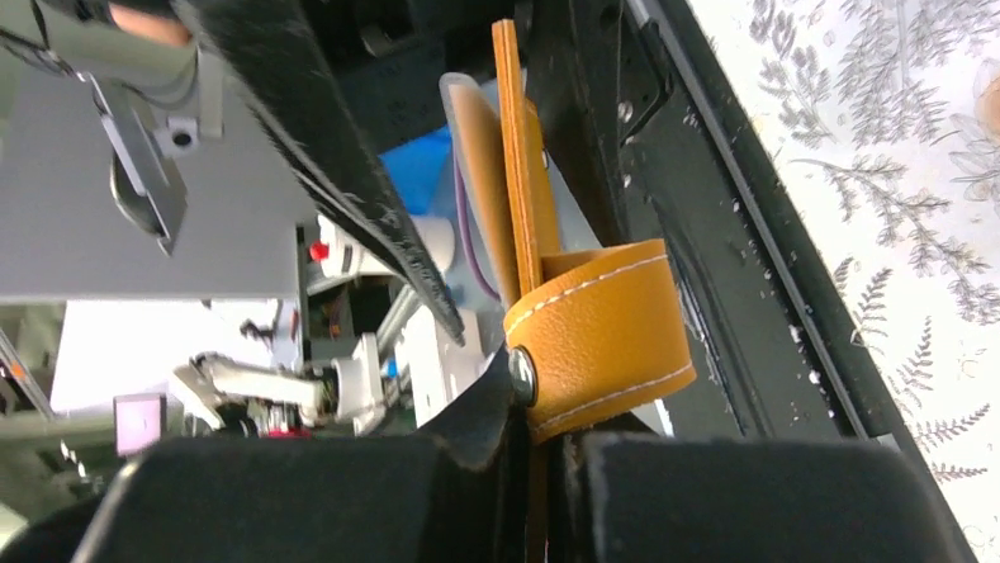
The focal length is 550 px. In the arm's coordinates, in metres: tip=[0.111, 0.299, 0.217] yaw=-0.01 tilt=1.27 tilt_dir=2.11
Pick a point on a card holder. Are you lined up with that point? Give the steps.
Card holder: pixel (595, 336)
Spot straight below the gripper: (927, 319)
Error right in the picture ≈ 0.053 m (as if seen from straight overhead; perspective puts the point's pixel left of the landing spot)
Error up in the picture ≈ 0.003 m
Picture right, in the arm's axes = (cos(yaw), sin(yaw)) = (cos(-0.01), sin(-0.01)) = (1.000, -0.010)
Picture up, in the arm's axes = (-sin(yaw), cos(yaw)) = (0.010, 1.000)
Move = error right × picture right + error up × picture up = 0.053 × (1.000, -0.010) + 0.003 × (0.010, 1.000) = (0.053, 0.002) m
Goal = tip + move = (0.111, 0.299) + (0.053, 0.002) = (0.164, 0.301) m
Distance to move = √(0.053² + 0.002²) = 0.053 m
Lined up (within 0.02 m)? 0.053 ≥ 0.02, so no
